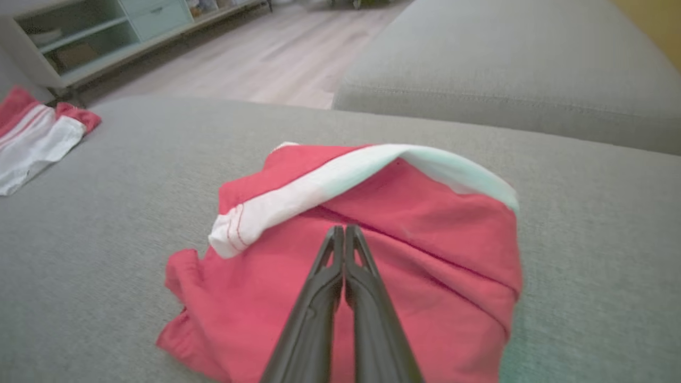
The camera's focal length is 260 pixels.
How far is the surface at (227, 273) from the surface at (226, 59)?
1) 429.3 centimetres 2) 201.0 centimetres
2
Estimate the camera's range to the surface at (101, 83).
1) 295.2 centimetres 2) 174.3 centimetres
2
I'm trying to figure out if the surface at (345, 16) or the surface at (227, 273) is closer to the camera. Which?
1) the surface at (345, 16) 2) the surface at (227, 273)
2
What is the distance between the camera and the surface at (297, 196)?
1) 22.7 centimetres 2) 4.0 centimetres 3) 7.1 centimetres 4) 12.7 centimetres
4
